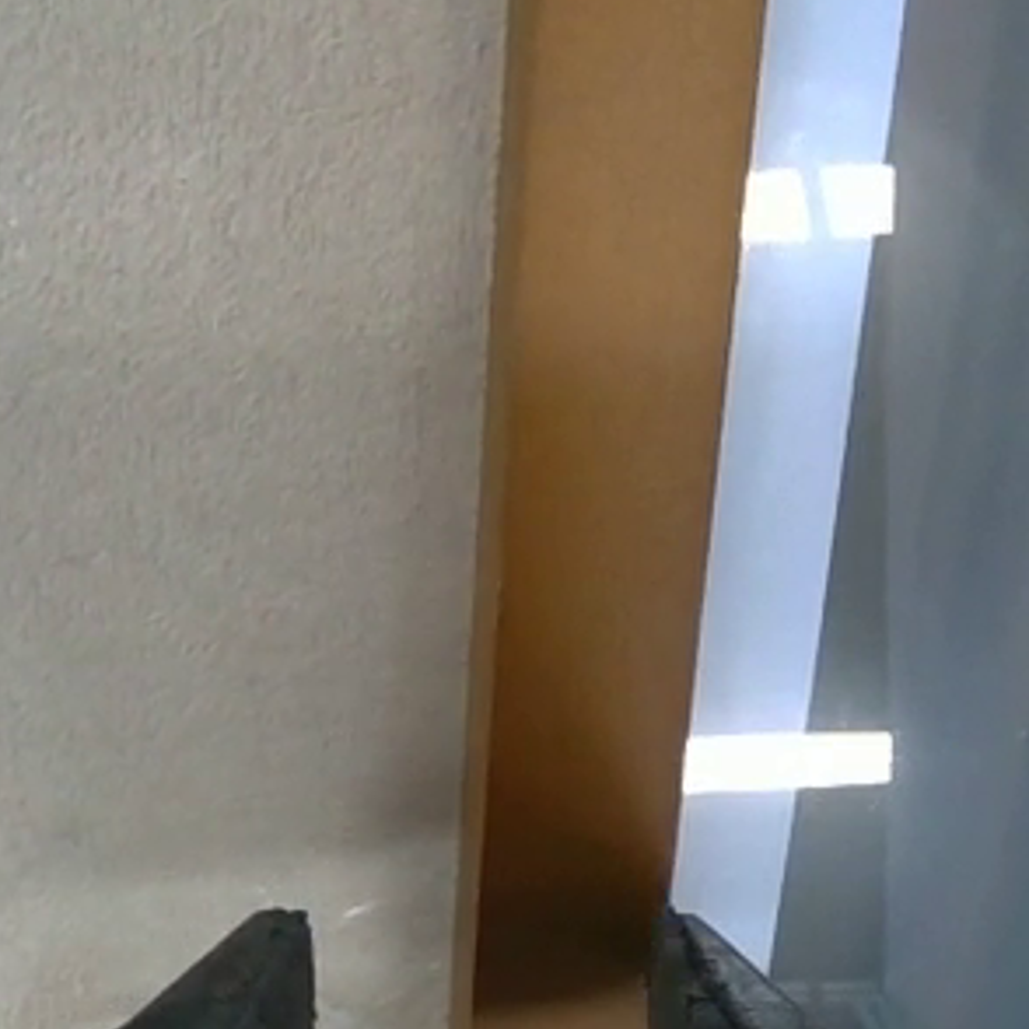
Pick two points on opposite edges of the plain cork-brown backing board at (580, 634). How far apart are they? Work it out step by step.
True size: about 2.0 cm
Edges: (478, 629), (695, 641)
Size in pixels = sqrt((695 - 478)^2 + (641 - 629)^2) = 217 px
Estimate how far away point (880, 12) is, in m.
0.138
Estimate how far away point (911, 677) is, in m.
0.161
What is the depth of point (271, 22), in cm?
13.9
